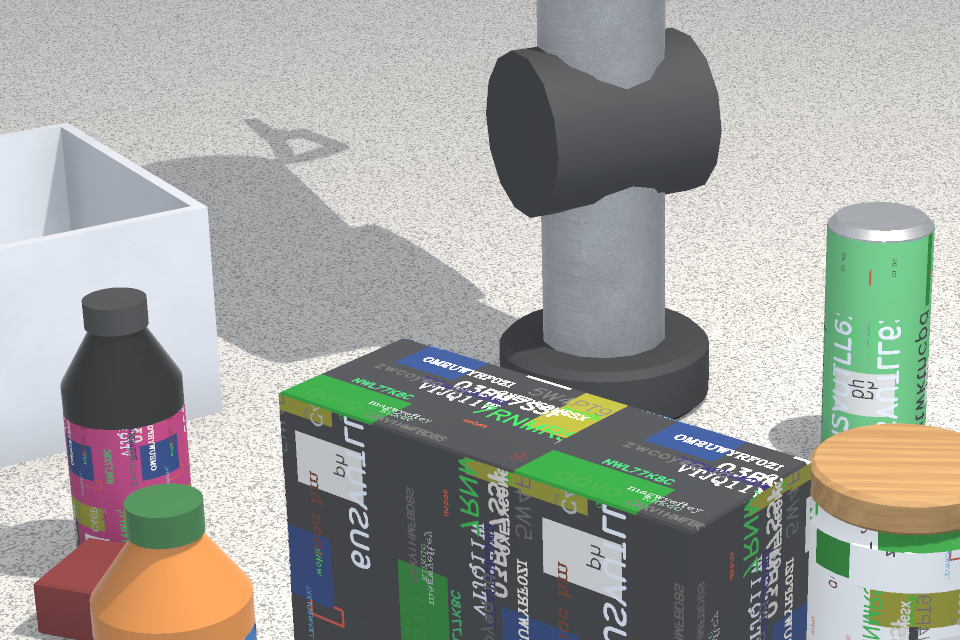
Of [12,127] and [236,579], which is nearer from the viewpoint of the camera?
[236,579]

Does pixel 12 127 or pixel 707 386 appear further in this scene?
pixel 12 127

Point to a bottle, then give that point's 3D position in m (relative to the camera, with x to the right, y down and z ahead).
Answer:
[120, 414], at (-0.166, 0.044, 1.054)

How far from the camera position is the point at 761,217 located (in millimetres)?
1560

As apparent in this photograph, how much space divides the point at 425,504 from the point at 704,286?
2.431 ft

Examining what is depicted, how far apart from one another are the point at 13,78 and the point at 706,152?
0.913 metres

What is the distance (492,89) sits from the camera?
123.3 centimetres

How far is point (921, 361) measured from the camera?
3.782 ft

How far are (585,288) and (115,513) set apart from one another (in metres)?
0.296

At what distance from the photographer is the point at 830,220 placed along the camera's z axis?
1.147 m

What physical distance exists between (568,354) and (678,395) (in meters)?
0.064

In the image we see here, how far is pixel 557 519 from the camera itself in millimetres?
681

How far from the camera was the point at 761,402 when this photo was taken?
4.152ft

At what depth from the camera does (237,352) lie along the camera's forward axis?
1.356 meters

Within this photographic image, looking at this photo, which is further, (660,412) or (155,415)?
(660,412)

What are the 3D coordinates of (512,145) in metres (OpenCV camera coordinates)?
(0.017, -0.093, 1.222)

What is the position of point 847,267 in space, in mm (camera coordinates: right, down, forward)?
(182, -26, 1133)

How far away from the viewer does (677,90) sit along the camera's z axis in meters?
1.196
